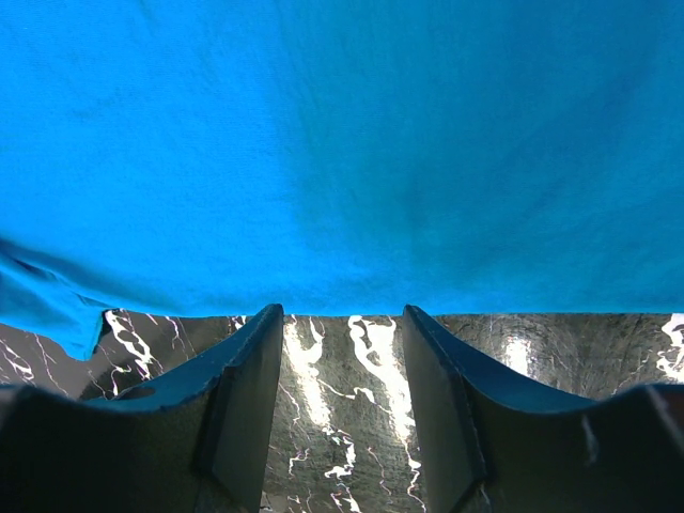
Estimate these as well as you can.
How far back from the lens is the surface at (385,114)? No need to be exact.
about 0.14 meters
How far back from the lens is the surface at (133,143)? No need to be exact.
about 0.18 meters
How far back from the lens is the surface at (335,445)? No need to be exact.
about 0.26 meters
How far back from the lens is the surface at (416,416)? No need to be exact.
about 0.13 meters
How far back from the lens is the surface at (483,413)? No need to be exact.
about 0.06 meters
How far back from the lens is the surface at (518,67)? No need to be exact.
about 0.12 meters
